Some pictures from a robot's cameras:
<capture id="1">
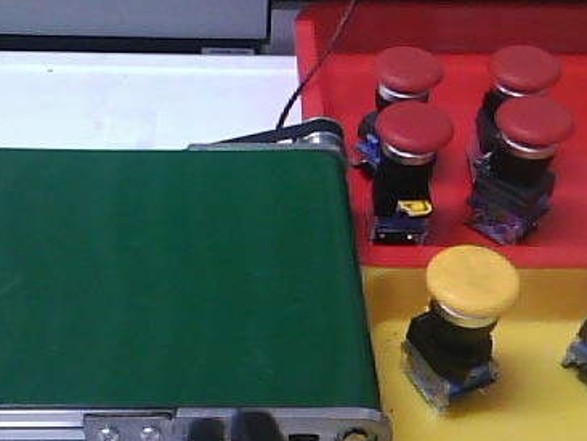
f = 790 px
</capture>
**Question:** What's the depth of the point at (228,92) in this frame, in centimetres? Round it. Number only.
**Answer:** 55

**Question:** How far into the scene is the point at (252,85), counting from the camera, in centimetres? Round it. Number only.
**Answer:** 56

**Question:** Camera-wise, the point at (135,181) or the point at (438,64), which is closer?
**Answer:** point at (135,181)

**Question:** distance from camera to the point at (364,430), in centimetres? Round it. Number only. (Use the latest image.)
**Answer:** 29

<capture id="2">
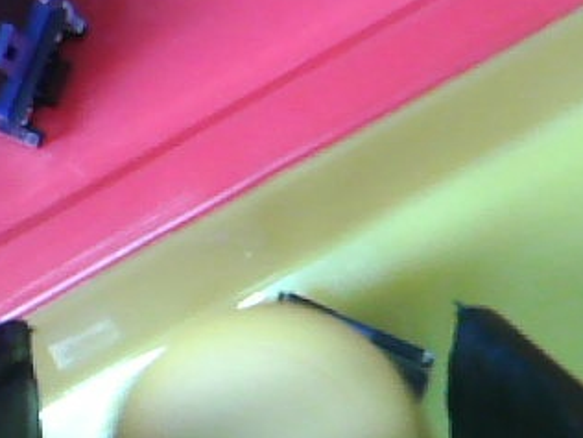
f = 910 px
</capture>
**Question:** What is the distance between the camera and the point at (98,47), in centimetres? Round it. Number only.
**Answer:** 20

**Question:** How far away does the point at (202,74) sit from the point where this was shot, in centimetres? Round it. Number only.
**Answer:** 19

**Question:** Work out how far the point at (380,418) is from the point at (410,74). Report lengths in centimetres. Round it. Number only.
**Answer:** 7

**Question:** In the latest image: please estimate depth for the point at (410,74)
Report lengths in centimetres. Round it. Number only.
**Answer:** 15

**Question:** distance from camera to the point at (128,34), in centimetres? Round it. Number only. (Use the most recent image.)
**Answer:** 20

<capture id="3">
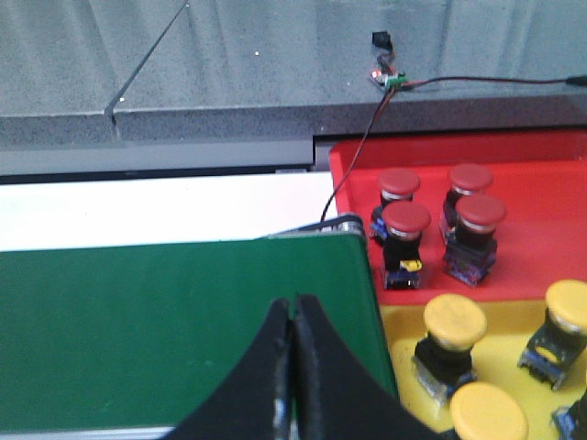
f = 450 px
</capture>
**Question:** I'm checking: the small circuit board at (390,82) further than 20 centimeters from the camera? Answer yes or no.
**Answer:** Yes.

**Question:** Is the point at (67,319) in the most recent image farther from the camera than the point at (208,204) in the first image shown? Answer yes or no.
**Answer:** No.

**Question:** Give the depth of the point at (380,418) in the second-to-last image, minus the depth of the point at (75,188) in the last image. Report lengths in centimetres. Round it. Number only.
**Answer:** -45

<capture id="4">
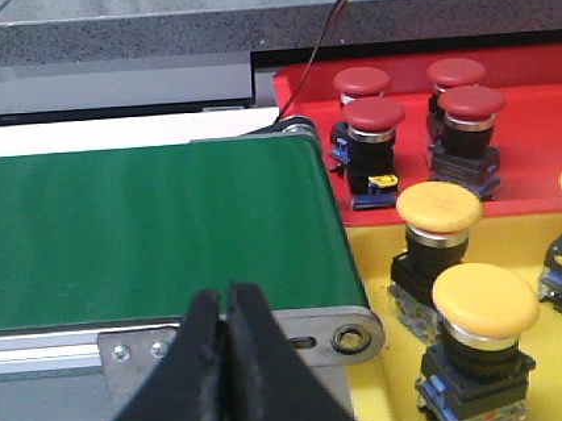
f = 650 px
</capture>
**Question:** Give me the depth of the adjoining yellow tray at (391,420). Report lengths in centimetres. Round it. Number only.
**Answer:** 28

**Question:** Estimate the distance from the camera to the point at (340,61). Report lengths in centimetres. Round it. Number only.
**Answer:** 57

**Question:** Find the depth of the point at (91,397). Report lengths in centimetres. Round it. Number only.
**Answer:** 32

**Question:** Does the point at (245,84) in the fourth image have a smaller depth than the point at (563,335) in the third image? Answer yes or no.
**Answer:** No.

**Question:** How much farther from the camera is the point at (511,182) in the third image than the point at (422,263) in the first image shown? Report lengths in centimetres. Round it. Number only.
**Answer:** 12

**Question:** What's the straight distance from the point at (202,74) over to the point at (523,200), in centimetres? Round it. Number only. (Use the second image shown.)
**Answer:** 7

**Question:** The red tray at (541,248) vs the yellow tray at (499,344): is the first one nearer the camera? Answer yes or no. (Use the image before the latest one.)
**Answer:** No.

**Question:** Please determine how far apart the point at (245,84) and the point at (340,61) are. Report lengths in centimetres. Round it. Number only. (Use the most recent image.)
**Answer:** 9

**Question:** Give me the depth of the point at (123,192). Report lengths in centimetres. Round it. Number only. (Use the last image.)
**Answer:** 34

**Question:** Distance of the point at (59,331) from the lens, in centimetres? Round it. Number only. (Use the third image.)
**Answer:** 30

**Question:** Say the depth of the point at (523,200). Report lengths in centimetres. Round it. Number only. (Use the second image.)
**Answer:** 18

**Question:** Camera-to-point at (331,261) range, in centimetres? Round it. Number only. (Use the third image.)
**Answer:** 34

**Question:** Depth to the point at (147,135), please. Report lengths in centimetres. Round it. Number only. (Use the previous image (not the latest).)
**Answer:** 51

